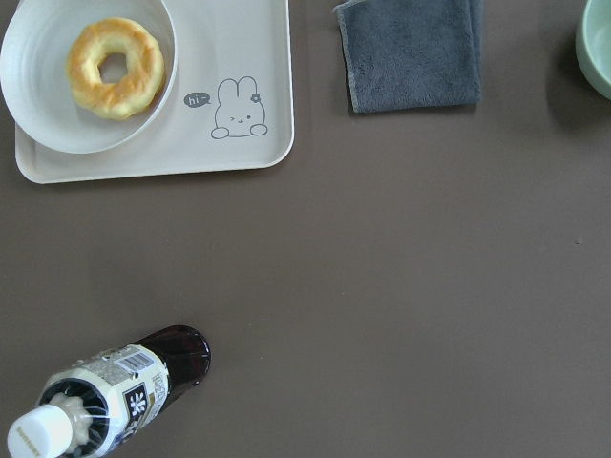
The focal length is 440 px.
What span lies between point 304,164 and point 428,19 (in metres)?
0.186

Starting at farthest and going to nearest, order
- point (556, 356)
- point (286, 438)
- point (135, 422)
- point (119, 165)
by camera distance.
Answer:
point (119, 165) > point (286, 438) > point (556, 356) > point (135, 422)

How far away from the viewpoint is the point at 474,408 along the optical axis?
41.5 cm

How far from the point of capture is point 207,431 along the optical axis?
0.449 metres

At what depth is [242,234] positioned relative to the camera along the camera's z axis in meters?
0.454

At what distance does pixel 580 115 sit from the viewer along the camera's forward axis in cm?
41.5

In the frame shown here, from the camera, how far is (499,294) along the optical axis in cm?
41.8

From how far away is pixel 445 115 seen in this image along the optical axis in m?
0.432

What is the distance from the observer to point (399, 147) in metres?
0.437

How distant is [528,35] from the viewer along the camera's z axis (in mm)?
425

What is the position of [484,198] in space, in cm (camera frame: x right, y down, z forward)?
(17.1, -2.8, 42.4)

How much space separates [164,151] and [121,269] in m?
0.134

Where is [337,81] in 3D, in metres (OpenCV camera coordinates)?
(0.031, -0.149, 0.449)

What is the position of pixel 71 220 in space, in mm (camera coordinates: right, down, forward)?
(-257, -7, 481)

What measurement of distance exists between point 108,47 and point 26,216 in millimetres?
206

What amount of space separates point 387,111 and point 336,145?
0.060m

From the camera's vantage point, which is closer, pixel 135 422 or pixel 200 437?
pixel 135 422

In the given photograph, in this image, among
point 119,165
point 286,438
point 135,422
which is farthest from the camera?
point 119,165

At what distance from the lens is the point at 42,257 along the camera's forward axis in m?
0.483

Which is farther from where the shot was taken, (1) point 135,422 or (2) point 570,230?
(2) point 570,230

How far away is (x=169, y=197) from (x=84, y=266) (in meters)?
0.120

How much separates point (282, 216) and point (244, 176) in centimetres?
5.8

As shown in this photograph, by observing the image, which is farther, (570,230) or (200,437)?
(200,437)
